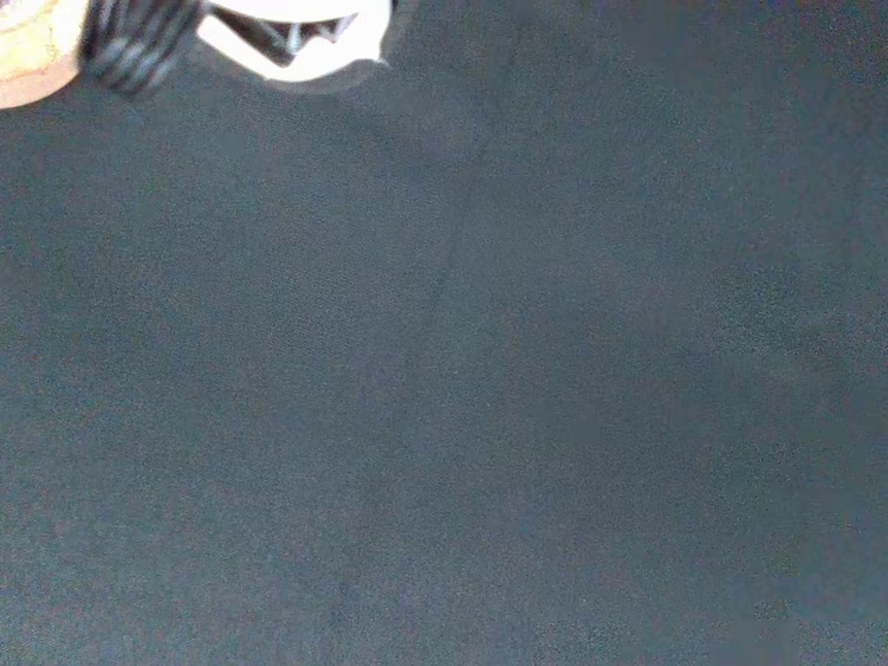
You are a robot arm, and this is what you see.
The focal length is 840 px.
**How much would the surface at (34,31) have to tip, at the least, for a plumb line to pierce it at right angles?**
2 degrees.

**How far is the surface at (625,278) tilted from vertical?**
90 degrees.

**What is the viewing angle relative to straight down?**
27 degrees.

